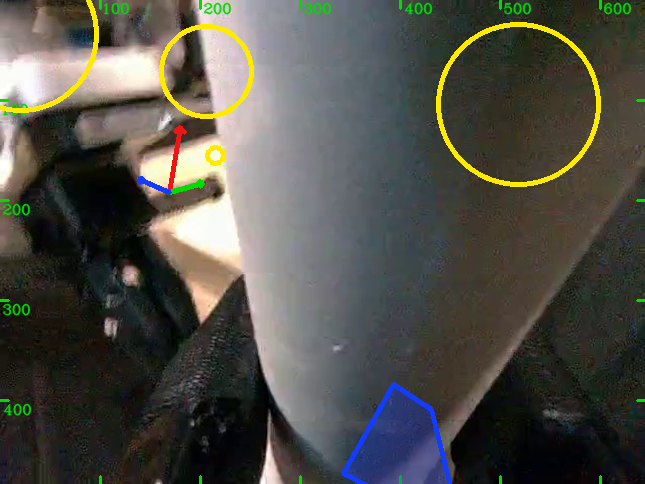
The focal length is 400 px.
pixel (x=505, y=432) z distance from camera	0.074 metres
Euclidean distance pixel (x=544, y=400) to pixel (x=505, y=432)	0.010 metres
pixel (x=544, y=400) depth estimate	0.070 metres
